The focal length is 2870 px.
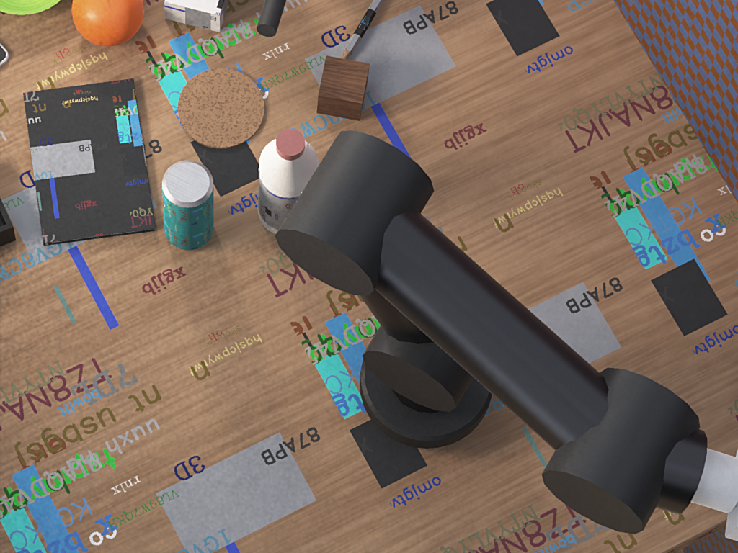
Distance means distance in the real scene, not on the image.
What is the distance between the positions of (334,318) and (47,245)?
0.318m

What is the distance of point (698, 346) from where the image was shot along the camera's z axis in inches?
121.35

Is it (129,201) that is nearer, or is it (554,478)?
(554,478)

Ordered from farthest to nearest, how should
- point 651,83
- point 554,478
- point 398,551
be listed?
point 651,83 → point 398,551 → point 554,478

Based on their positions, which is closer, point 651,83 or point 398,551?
point 398,551

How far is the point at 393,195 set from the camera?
8.798 ft

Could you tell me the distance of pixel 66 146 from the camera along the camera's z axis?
3.115 metres

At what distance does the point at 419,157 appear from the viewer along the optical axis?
314.2cm

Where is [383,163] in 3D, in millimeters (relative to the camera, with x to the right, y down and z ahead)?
(13, -105, 2683)

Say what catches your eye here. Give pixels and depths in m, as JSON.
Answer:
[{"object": "can", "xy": [188, 204], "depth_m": 2.967}, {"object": "block", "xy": [342, 88], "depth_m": 3.113}]

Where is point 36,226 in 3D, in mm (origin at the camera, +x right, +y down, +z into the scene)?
(-358, -54, 3092)

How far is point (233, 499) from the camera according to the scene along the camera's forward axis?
2999 millimetres

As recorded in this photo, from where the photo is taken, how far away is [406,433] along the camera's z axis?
299.7 cm

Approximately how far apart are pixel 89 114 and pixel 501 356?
676 millimetres

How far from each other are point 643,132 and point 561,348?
1.793 ft

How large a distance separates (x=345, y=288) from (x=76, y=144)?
50.7 cm

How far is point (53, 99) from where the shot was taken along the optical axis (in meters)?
3.134

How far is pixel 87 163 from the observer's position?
3.109 metres
